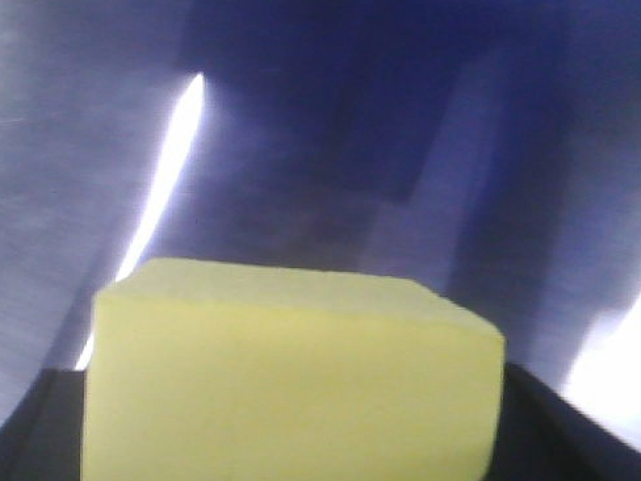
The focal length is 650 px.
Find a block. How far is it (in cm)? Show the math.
Pixel: (287, 414)
Opposite edges: (84, 415), (498, 415)
Span in pixels = 498 - 84 = 414 px
Real span: about 5.1 cm
Depth = focal length * real span / span in pixels = 650 * 5.1 / 414 = 8.0 cm
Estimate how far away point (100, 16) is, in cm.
27.0
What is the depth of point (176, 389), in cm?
7.7
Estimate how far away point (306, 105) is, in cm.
24.1
